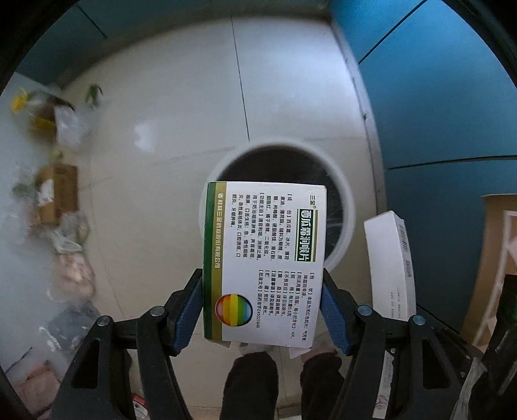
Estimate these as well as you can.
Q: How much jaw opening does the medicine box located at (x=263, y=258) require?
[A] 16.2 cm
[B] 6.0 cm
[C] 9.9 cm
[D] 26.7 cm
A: B
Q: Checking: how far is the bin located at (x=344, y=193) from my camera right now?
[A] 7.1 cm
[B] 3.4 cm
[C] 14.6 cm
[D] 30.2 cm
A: D
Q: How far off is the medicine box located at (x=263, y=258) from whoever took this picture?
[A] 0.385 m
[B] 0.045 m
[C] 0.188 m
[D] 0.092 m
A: D
